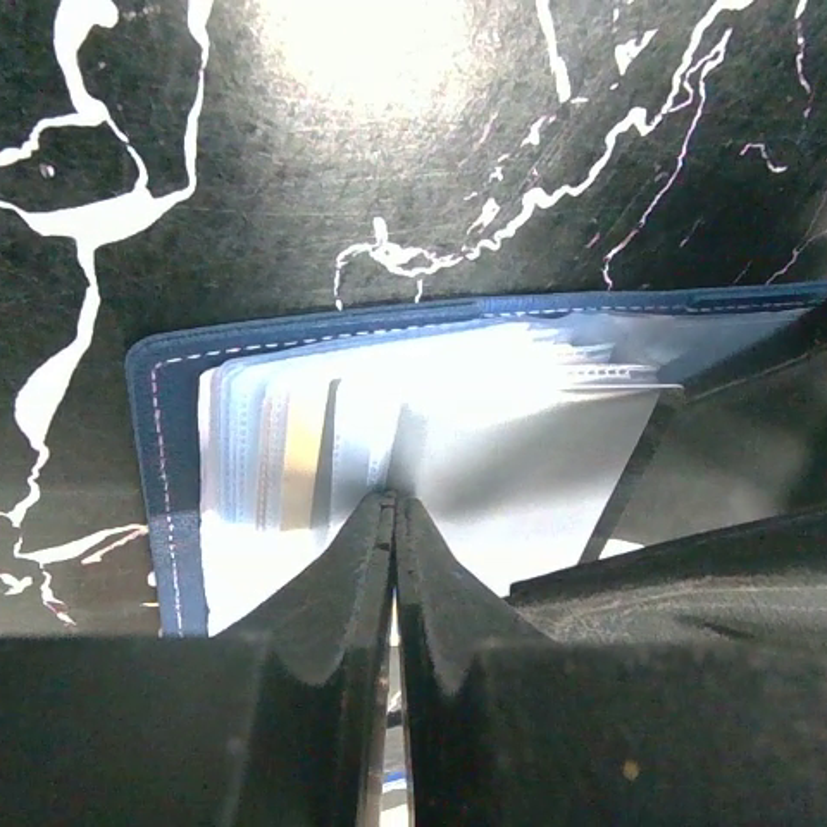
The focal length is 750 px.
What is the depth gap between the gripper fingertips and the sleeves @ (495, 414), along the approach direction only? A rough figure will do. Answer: Approx. 1 cm.
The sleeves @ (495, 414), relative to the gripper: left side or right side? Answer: I'm going with right.
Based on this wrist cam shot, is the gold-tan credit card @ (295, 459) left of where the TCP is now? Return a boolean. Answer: true
